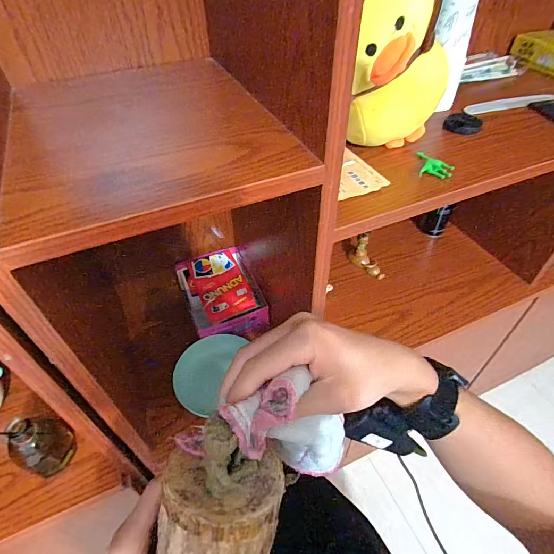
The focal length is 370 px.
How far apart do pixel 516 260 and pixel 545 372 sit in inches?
29.50

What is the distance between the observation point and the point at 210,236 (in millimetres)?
720

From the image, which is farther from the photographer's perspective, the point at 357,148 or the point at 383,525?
the point at 383,525

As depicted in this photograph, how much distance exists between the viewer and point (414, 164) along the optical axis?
1.467ft

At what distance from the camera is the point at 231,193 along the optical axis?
0.941 feet

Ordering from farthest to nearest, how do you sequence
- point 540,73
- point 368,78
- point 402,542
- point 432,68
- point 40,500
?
point 402,542 > point 540,73 > point 40,500 > point 432,68 > point 368,78

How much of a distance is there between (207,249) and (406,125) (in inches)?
16.83

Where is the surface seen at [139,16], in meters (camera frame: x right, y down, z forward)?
(-0.163, -0.308, 0.434)

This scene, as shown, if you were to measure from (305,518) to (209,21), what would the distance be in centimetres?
69.1

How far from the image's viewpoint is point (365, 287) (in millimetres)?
739

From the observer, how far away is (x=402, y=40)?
332 millimetres

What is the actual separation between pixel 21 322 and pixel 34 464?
1.093ft

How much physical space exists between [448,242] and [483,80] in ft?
1.14

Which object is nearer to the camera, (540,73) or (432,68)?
(432,68)

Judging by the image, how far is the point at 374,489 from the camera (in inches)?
37.63

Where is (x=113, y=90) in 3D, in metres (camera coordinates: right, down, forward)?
(-0.208, -0.238, 0.467)

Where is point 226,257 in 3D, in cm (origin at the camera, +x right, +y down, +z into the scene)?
(-9.9, -3.9, 71.5)

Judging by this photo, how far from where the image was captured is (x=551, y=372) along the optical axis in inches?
48.72

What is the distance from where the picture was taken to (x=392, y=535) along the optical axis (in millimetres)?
889

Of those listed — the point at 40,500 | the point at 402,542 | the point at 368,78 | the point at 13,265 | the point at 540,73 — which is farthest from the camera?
the point at 402,542

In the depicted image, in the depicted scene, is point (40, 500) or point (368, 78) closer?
point (368, 78)

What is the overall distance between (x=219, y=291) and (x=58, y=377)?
0.34 meters

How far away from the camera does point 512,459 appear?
0.886 feet
